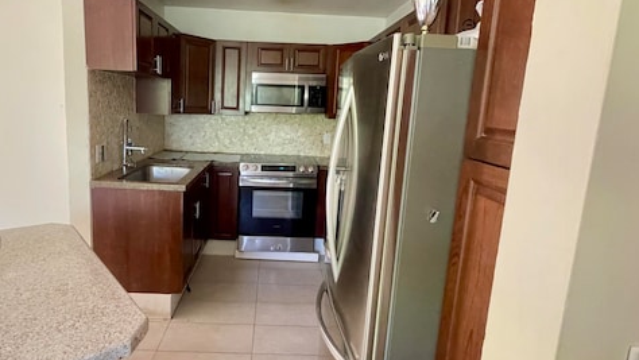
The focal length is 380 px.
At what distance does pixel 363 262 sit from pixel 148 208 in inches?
66.1

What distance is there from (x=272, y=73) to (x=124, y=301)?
3004mm

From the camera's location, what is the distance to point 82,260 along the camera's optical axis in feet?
3.64

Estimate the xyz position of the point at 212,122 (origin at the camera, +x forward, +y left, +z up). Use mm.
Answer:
(3963, 1168, 628)

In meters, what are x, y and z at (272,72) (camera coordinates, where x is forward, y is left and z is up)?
(3.63, 0.47, 1.06)

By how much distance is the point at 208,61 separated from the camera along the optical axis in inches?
138

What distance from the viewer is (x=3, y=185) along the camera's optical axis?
2662 millimetres

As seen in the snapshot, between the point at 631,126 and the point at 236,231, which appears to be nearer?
the point at 631,126

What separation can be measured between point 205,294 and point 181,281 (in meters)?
0.45

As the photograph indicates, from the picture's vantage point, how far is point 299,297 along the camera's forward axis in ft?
10.0

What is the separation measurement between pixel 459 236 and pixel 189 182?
1.96 m

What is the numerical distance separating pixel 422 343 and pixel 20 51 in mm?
3155

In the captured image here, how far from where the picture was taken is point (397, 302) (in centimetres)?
125

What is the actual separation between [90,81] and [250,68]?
161cm

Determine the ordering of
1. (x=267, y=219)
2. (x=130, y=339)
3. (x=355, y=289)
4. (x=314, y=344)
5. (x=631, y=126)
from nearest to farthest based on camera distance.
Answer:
1. (x=631, y=126)
2. (x=130, y=339)
3. (x=355, y=289)
4. (x=314, y=344)
5. (x=267, y=219)

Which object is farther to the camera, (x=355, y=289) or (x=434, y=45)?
(x=355, y=289)

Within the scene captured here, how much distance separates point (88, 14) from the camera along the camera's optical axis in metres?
2.17

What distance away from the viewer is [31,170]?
2671mm

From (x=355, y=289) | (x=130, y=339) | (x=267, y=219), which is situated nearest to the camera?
(x=130, y=339)

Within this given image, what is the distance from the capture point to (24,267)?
104 cm

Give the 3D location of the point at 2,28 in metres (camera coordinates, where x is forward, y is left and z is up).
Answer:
(2.47, 2.31, 1.10)

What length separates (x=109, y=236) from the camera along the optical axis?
2.43 meters

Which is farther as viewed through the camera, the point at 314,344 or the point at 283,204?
the point at 283,204
